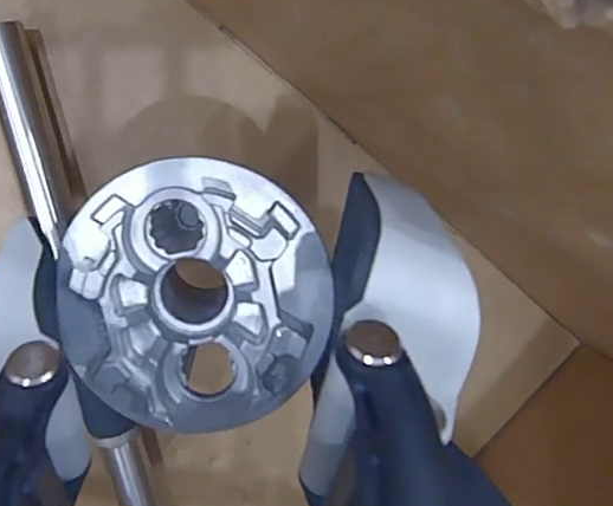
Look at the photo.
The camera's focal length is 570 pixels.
Between the round metal disc at (x=193, y=324) and the steel rod at (x=26, y=99), the more distant from the lens is the steel rod.
Between the spot at pixel (x=52, y=188) and the spot at pixel (x=182, y=400), the more distant from the lens is the spot at pixel (x=52, y=188).
Between the spot at pixel (x=73, y=205) and the spot at pixel (x=91, y=278), the more distant from the lens is the spot at pixel (x=73, y=205).
